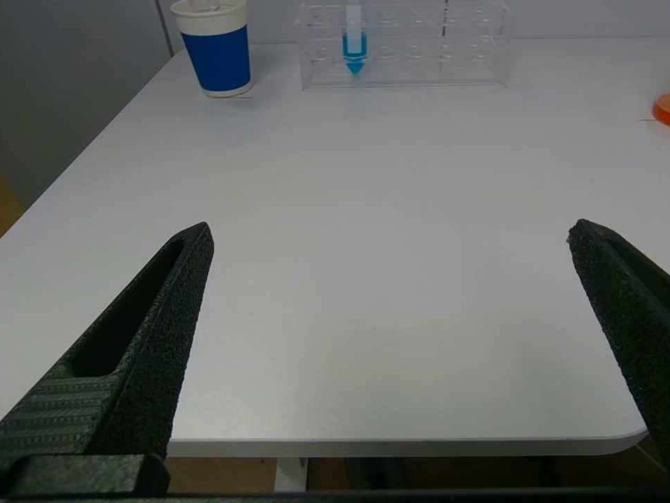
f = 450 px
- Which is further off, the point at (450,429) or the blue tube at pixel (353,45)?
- the blue tube at pixel (353,45)
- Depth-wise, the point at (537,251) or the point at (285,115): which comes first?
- the point at (537,251)
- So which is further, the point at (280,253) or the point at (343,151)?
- the point at (343,151)
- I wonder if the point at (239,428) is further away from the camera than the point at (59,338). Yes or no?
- no
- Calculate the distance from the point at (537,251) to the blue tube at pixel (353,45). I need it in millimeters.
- 344 millimetres
